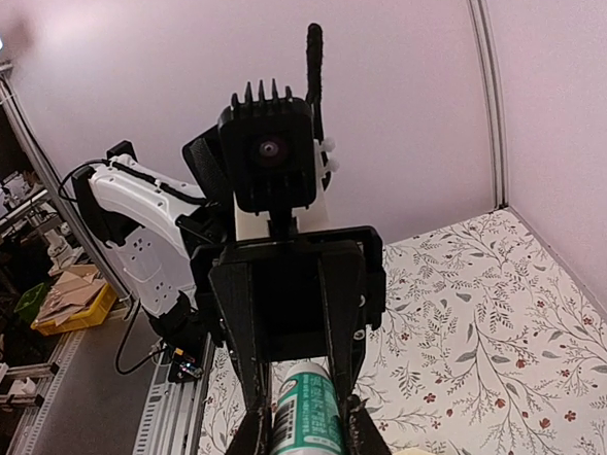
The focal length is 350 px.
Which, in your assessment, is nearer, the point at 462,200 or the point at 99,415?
the point at 99,415

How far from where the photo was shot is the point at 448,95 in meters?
0.663

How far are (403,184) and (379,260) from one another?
2.046 feet

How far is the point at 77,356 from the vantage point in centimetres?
77.7

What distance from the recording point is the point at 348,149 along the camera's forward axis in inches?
28.36

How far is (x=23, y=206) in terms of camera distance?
0.783m

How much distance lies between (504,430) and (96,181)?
2.001 ft

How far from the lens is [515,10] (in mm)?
458

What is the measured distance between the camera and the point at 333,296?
143 mm

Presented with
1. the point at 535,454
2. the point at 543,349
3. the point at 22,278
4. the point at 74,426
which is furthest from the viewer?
the point at 22,278

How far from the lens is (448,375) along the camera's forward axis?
0.469 metres

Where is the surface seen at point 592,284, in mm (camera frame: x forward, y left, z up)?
(472, -512, -100)

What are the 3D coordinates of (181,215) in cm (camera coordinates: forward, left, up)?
(31.2, 11.2, 1.1)

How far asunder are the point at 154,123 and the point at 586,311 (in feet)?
2.915

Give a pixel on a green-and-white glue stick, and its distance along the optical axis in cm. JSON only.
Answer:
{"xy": [307, 417], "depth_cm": 7.7}

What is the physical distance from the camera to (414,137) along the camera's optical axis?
0.710 m

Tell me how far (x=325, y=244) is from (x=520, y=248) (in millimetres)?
624

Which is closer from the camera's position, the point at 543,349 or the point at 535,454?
the point at 535,454
